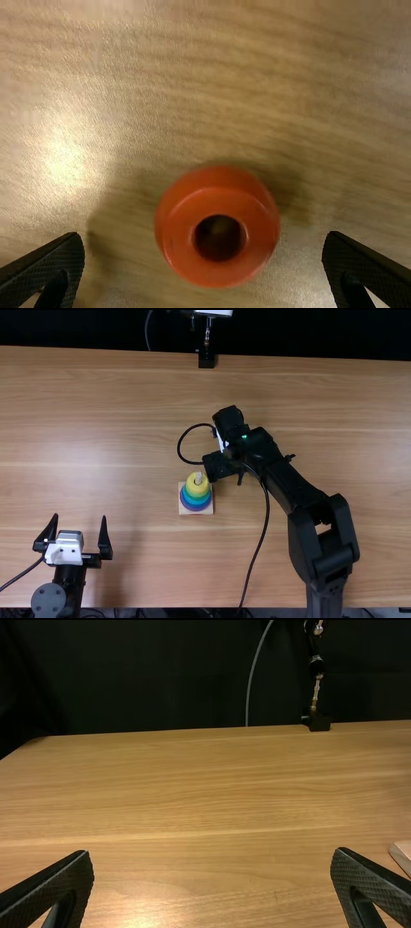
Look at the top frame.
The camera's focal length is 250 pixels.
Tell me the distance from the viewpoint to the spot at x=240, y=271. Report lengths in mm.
82 mm
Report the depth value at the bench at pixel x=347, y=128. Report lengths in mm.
92 mm
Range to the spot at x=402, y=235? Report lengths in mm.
102 mm
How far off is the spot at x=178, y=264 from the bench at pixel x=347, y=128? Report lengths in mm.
77 mm
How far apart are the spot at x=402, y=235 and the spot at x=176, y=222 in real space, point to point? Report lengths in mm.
95 mm
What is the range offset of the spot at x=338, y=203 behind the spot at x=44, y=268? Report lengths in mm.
25 mm
